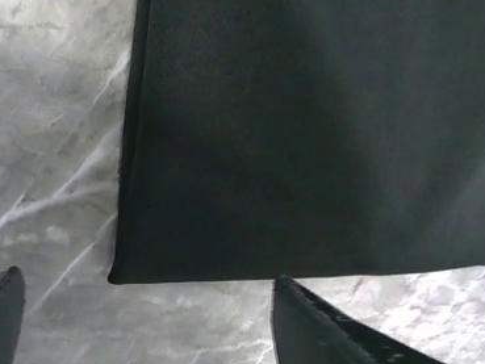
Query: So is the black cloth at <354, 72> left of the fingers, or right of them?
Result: right
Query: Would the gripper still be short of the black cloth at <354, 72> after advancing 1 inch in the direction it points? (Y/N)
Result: Y
